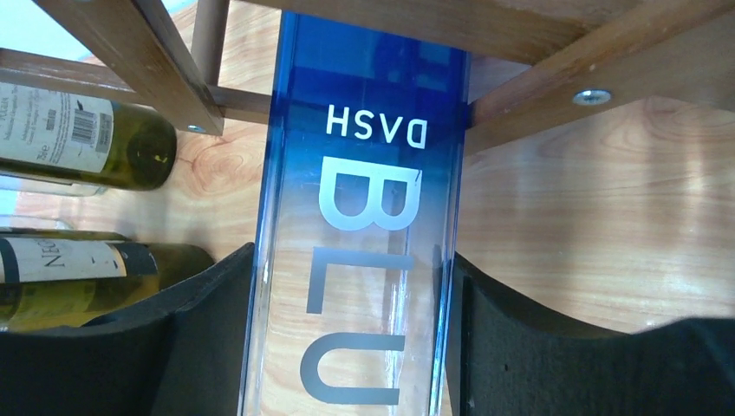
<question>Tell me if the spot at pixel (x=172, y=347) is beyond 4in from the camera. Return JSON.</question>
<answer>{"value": false}</answer>
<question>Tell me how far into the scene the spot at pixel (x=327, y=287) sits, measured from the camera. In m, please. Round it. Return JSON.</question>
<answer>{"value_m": 0.10}</answer>
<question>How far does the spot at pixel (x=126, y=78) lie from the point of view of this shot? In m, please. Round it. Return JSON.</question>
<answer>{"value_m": 0.10}</answer>
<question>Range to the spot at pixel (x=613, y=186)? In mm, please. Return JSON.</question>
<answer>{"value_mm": 153}</answer>
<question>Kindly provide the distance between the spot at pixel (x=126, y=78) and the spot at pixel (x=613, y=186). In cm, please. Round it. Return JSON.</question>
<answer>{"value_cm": 18}</answer>
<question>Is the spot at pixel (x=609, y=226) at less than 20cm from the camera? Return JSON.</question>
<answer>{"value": true}</answer>
